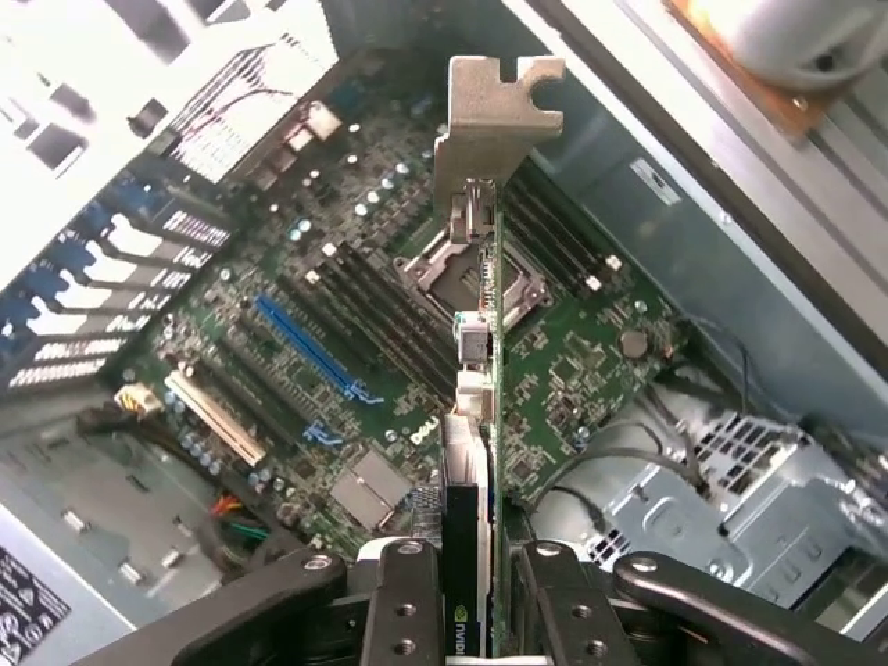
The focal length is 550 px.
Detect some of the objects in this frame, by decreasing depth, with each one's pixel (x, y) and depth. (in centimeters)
1. black cable: [672, 380], 41.5 cm
2. black cable: [597, 516], 41.1 cm
3. black cable: [691, 461], 39.4 cm
4. green computer motherboard: [323, 329], 38.9 cm
5. white cylindrical object: [794, 45], 38.7 cm
6. black cable: [108, 418], 33.7 cm
7. black cable: [658, 457], 33.2 cm
8. black cable: [211, 537], 32.8 cm

